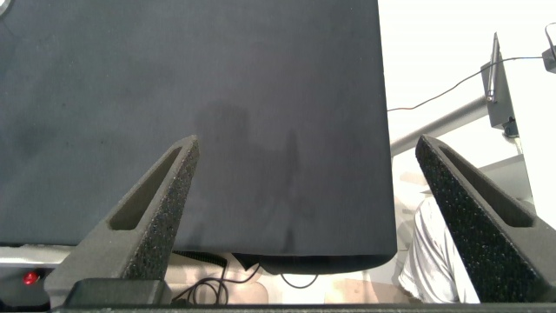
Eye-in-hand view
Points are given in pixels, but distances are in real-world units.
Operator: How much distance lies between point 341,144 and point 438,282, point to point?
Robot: Around 75cm.
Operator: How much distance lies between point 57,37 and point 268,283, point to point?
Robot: Around 95cm.
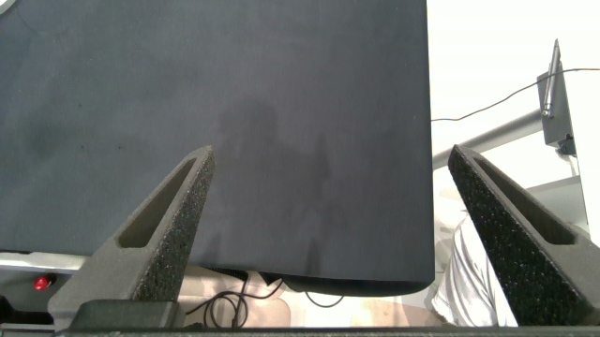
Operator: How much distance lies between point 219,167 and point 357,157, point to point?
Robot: Around 16cm.
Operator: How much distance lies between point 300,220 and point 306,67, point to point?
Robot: Around 19cm.
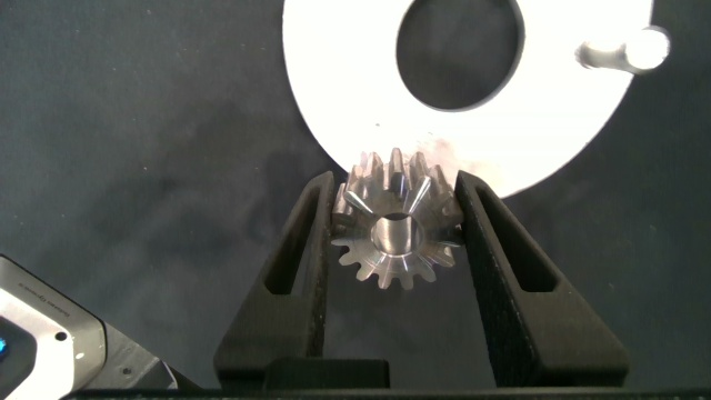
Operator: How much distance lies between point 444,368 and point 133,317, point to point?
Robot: Around 19cm.
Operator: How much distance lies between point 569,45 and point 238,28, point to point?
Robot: Around 13cm.
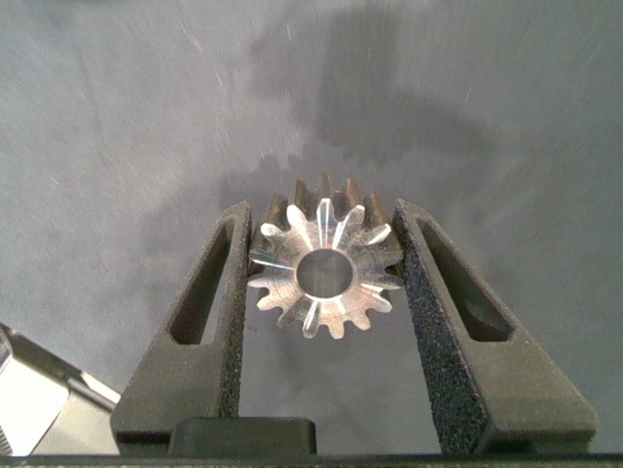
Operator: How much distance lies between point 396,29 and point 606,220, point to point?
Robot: Around 13cm.
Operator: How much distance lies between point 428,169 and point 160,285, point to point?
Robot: Around 15cm.
